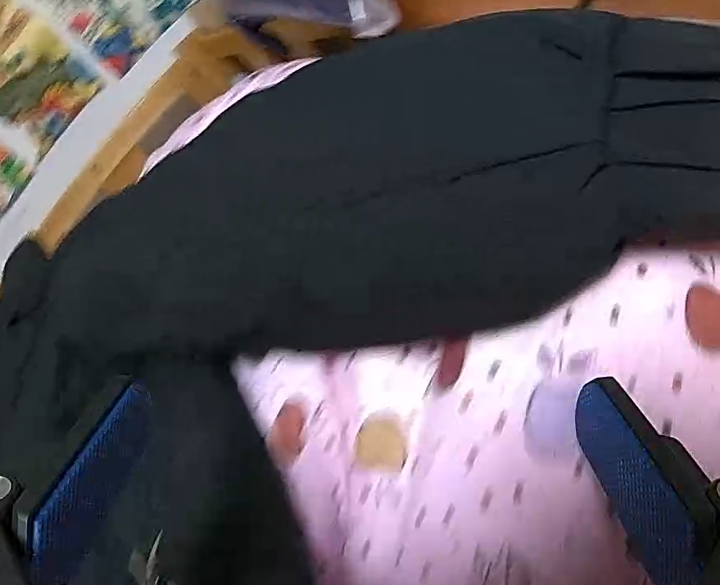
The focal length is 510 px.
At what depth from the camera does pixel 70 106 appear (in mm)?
884

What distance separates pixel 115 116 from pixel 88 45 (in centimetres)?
16.9

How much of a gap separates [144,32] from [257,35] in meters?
0.665

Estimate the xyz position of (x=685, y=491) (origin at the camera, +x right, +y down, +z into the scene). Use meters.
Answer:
(0.053, 0.034, 0.067)

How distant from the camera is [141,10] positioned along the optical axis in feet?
2.884

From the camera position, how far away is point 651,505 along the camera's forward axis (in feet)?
0.245

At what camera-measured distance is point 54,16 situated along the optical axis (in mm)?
795

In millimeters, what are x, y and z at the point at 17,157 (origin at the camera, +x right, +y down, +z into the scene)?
(-720, -262, 863)

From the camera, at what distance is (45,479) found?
71 millimetres

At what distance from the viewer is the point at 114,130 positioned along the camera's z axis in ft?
3.103

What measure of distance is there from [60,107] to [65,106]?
0.013 m

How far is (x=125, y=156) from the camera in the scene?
3.089ft

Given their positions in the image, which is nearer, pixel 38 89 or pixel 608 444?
pixel 608 444

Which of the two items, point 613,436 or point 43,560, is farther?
point 613,436

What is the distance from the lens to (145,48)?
91.6 centimetres

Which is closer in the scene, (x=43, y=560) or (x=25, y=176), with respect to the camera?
(x=43, y=560)

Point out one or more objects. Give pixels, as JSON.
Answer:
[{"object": "pink quilt", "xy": [711, 401]}]

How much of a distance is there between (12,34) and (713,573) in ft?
3.888
